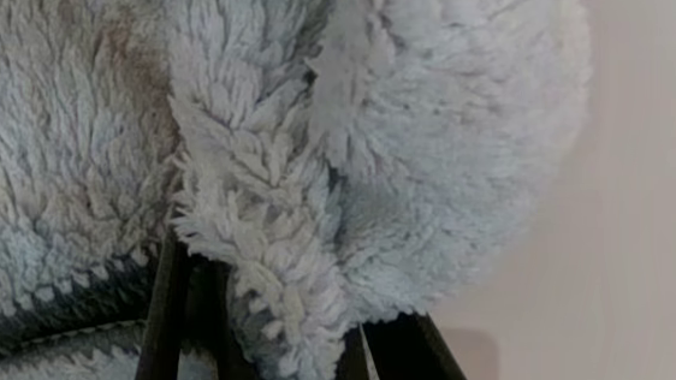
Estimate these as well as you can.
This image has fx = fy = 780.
Where along the depth axis is the towel located at (65, 90), counting from the camera? Roughly is fine. Tell me briefly. The depth is 11 centimetres.
Pixel (657, 235) is how far from the camera? Roughly is fine. Tell me briefly. Close to 13 centimetres.
Report the depth value at pixel (516, 279). Roughly is fine. Tell me briefly. The camera is 13 centimetres from pixel (516, 279).
Has pixel (57, 273) got more than 8.4 centimetres of space between it and the camera? (Y/N) Y
How far into the scene is pixel (646, 114), counting from the camera? Roughly is fine. Tell me briefly. Its depth is about 13 centimetres.
Let me check the distance from the towel located at (65, 90) to pixel (657, 235). Roughly is fine. Tell me briefly. They're about 10 centimetres apart.
How far does pixel (146, 61) sit from pixel (57, 273)? Roughly is fine. Tell me briefly. Somewhere around 4 centimetres.
